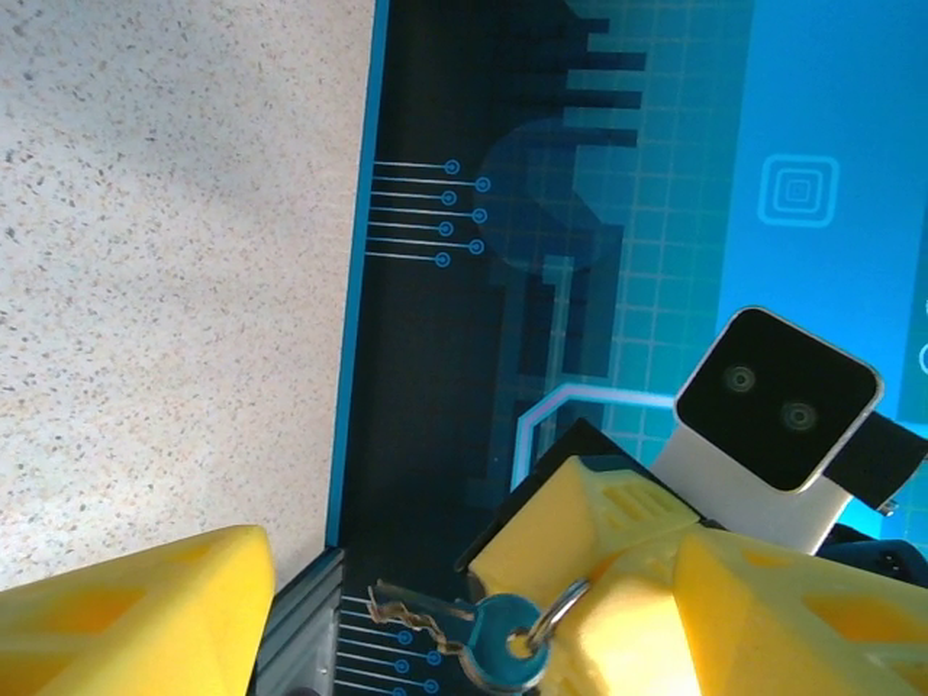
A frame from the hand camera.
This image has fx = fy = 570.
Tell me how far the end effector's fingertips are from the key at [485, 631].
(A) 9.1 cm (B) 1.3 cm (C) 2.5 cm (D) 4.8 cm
(B) 1.3 cm
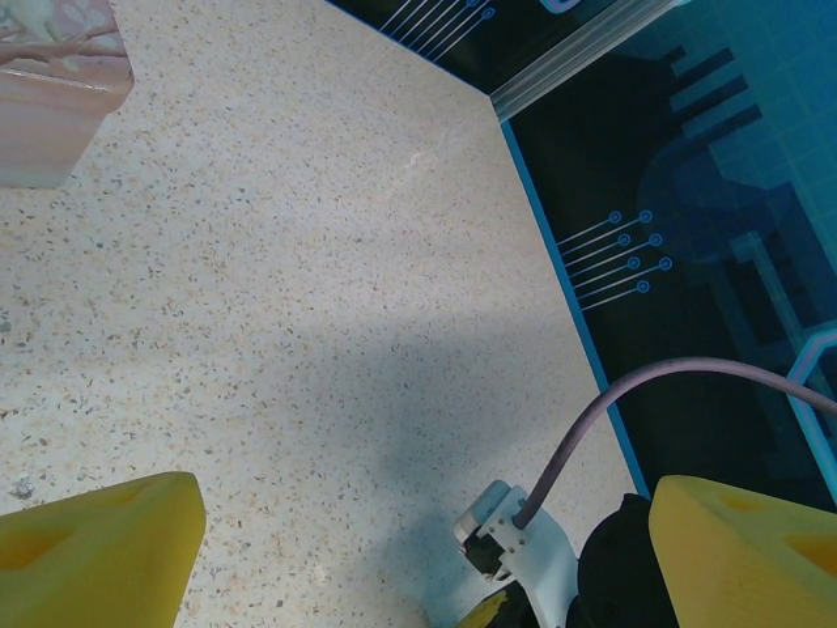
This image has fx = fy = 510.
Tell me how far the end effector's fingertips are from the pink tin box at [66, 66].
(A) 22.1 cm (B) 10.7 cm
(A) 22.1 cm
